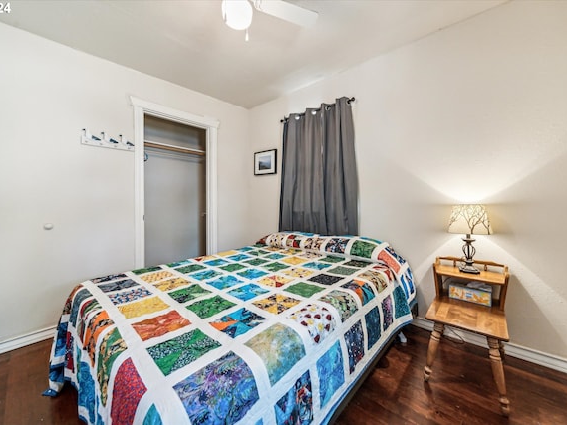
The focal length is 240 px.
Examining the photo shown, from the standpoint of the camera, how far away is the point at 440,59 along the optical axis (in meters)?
2.02

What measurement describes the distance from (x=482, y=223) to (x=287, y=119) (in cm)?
238

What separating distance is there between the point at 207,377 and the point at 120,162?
250cm

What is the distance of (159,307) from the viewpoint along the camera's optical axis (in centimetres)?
124

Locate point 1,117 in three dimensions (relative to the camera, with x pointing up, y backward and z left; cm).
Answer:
(75, -187, 223)

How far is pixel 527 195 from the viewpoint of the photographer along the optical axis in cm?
169

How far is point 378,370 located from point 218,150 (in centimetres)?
305

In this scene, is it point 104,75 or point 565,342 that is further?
point 104,75

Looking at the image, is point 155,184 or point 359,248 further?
point 155,184

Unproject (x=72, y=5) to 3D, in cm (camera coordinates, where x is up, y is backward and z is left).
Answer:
(151, -172, 154)

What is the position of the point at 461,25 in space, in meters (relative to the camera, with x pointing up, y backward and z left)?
(1.52, -1.91, -1.45)

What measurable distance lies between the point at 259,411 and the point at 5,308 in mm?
2439

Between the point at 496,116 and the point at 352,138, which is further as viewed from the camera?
the point at 352,138

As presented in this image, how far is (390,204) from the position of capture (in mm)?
2329

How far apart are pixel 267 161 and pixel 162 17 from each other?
1914 mm

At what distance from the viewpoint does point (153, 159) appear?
3.51 meters

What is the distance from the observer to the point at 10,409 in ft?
4.32

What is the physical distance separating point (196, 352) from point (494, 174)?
2300mm

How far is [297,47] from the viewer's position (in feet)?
7.17

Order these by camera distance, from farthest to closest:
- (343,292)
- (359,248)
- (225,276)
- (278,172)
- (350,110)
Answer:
(278,172) → (350,110) → (359,248) → (225,276) → (343,292)

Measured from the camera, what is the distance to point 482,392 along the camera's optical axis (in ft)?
4.66

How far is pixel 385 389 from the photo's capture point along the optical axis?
4.79 feet

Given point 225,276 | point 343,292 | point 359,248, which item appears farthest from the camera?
point 359,248
